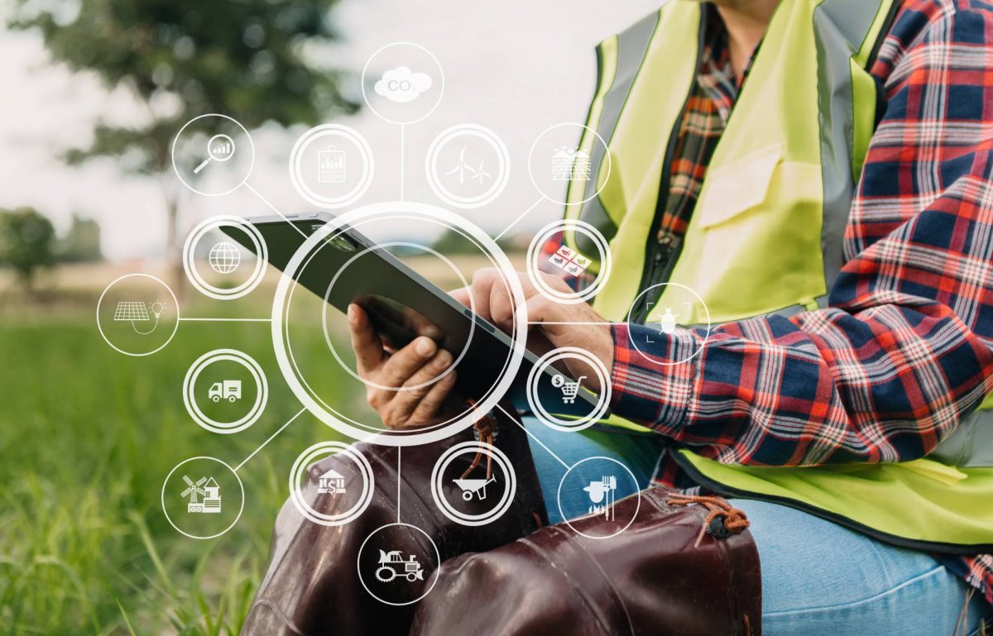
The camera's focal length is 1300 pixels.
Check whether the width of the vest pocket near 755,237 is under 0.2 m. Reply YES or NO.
YES
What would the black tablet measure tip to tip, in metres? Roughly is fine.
0.24 m
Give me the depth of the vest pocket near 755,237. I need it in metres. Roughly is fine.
0.87 m
